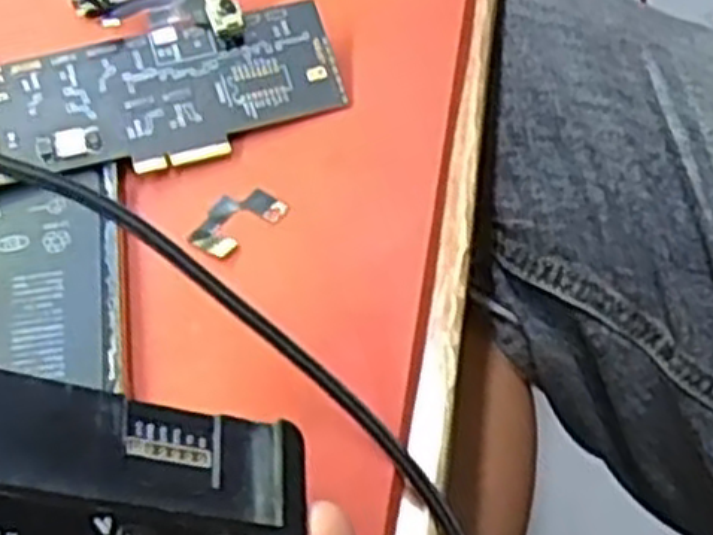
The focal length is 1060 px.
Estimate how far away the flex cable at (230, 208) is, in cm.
26.9
